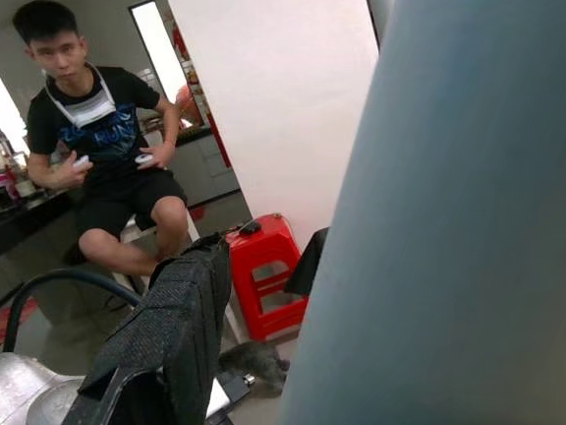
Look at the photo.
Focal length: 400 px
Question: Give the depth of pixel (224, 272) relative to the camera.
Answer: 9.8 centimeters.

Question: Distance from camera to pixel (163, 323): does it exceed 3 centimeters? Answer yes or no.
Answer: Yes.

Question: What's the range from the camera to pixel (151, 344)?
Answer: 6.6 centimeters.

Question: Distance of pixel (525, 162) from the lens?
Answer: 4.4 centimeters.

